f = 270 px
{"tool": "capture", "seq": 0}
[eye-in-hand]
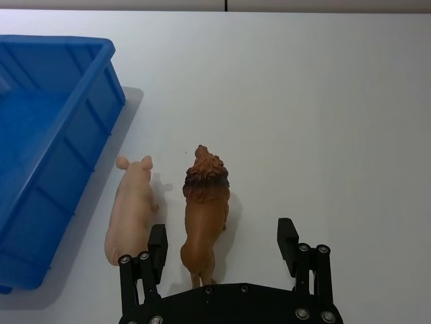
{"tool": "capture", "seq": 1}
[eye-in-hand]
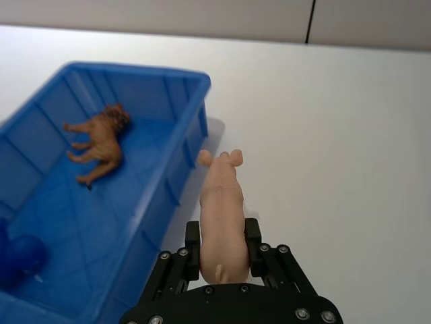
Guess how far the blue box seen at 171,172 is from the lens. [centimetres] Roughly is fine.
23 centimeters
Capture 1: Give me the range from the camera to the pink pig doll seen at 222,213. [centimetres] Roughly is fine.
16 centimeters
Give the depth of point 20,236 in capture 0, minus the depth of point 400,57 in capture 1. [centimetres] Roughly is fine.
-19 centimeters
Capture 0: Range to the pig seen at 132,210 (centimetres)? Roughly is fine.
19 centimeters
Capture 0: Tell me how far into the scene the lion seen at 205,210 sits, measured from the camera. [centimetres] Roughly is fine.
18 centimeters
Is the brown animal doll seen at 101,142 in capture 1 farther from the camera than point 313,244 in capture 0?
yes
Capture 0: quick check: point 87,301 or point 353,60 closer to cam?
point 87,301
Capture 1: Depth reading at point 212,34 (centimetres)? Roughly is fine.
45 centimeters
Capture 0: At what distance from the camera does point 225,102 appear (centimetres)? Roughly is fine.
31 centimeters
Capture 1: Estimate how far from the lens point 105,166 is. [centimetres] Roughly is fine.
28 centimeters
